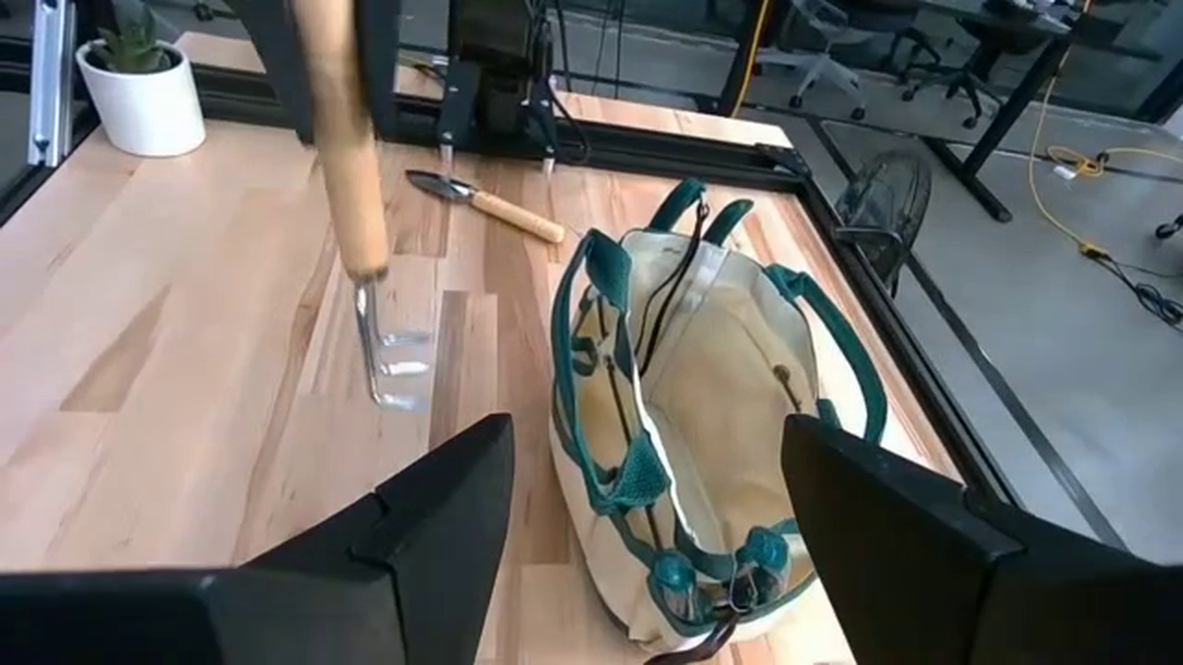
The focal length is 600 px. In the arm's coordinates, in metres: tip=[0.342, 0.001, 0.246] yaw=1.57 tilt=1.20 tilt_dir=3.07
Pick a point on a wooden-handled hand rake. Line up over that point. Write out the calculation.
Wooden-handled hand rake: pixel (346, 157)
Going straight down, the gripper lands: below the image
Gap right in the image ≈ -0.089 m
Gap up in the image ≈ 0.102 m
Image right, in the arm's axes = (cos(yaw), sin(yaw)) = (cos(1.57), sin(1.57)) = (0.001, 1.000)
Image up, in the arm's axes = (-sin(yaw), cos(yaw)) = (-1.000, 0.001)
Move = gap right × image right + gap up × image up = -0.089 × (0.001, 1.000) + 0.102 × (-1.000, 0.001) = (-0.102, -0.089) m
Target = tip + move = (0.342, 0.001) + (-0.102, -0.089) = (0.240, -0.088) m
Distance to move = √((-0.102)² + (-0.089)²) = 0.135 m
Lined up before moving (within 0.02 m)? 0.135 ≥ 0.02, so no
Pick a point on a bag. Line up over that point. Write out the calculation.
Bag: pixel (712, 425)
Going straight down, the gripper lands: below the image
Gap right in the image ≈ 0.098 m
Gap up in the image ≈ 0.181 m
Image right, in the arm's axes = (cos(yaw), sin(yaw)) = (cos(1.57), sin(1.57)) = (0.001, 1.000)
Image up, in the arm's axes = (-sin(yaw), cos(yaw)) = (-1.000, 0.001)
Move = gap right × image right + gap up × image up = 0.098 × (0.001, 1.000) + 0.181 × (-1.000, 0.001) = (-0.181, 0.098) m
Target = tip + move = (0.342, 0.001) + (-0.181, 0.098) = (0.161, 0.099) m
Distance to move = √((-0.181)² + 0.098²) = 0.206 m
Lined up before moving (within 0.02 m)? 0.206 ≥ 0.02, so no
